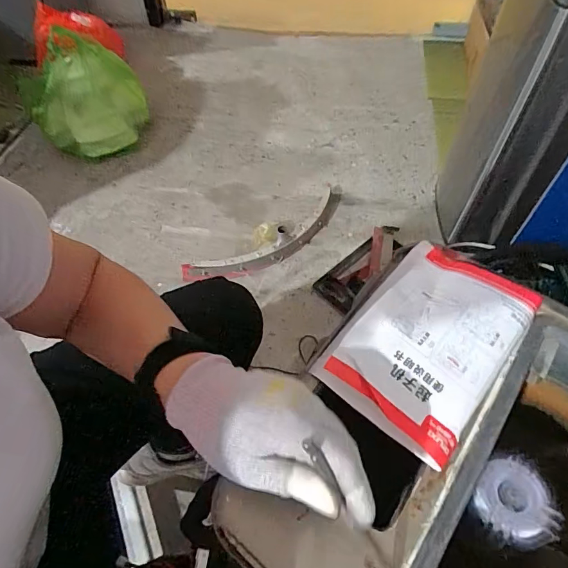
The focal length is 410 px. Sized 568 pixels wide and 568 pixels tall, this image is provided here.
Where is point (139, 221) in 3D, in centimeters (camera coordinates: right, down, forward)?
(-46.2, -19.8, 131.5)

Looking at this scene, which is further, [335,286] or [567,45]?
[335,286]

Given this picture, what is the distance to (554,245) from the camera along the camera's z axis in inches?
42.89

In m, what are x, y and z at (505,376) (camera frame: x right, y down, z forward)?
(0.204, 0.085, 0.378)

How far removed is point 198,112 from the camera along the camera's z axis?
5.372 feet

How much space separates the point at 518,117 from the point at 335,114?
30.58 inches

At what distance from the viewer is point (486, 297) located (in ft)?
1.360

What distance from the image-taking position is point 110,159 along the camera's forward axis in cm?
150.4

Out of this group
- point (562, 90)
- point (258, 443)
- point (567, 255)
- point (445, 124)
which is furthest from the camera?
point (445, 124)

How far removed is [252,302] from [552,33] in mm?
718

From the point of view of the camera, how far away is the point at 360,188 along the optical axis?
1389 mm

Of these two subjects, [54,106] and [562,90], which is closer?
[562,90]

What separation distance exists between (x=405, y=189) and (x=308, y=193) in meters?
0.316

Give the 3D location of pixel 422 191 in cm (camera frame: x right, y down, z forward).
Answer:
(44.7, -29.7, 133.1)

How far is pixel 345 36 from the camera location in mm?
1851

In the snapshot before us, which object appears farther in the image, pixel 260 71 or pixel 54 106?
pixel 260 71

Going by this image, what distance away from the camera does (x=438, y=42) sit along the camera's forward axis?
179.5 centimetres

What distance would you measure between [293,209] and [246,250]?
0.694 feet

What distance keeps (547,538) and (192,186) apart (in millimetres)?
1284

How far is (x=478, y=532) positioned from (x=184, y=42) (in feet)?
7.381

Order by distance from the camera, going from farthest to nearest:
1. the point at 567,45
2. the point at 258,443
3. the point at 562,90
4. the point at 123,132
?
the point at 123,132 > the point at 562,90 > the point at 567,45 > the point at 258,443

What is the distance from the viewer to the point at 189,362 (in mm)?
309

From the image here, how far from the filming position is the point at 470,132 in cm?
139.0
